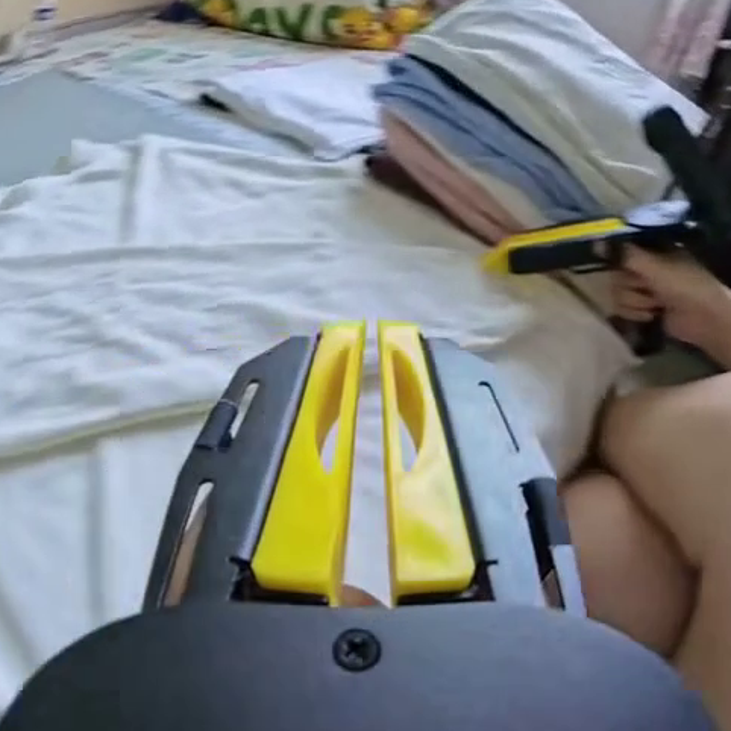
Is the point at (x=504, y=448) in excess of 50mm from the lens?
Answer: yes
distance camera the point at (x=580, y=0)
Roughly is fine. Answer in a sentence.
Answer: The point at (x=580, y=0) sits about 1050mm away.
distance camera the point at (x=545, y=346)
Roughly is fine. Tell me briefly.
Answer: Maybe 338mm.
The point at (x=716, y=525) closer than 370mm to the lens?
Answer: yes
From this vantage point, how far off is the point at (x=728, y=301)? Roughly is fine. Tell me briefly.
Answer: Somewhere near 264mm.
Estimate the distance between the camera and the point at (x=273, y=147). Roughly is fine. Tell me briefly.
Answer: Depth: 540mm.
